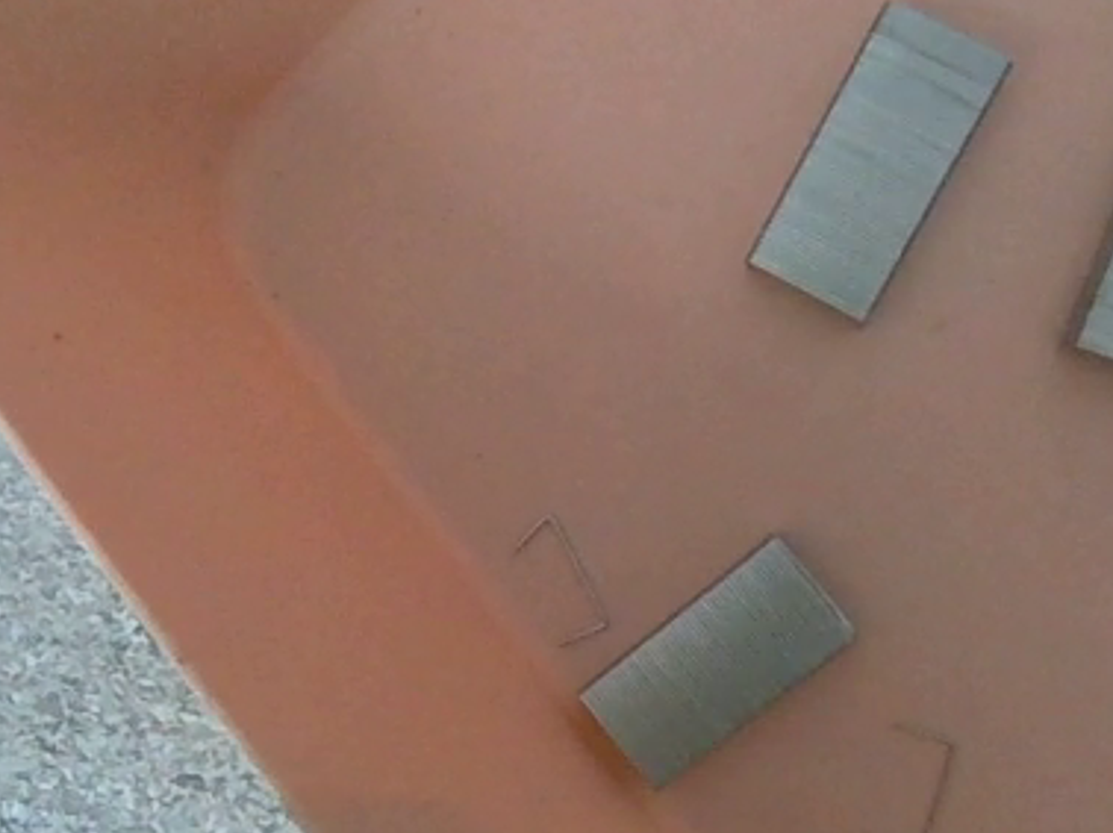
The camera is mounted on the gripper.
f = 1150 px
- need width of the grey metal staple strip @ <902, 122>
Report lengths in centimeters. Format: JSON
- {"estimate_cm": 1.2}
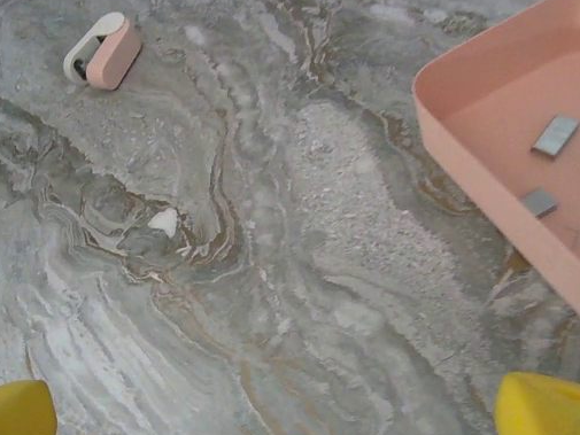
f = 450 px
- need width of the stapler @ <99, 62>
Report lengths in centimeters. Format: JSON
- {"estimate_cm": 4.4}
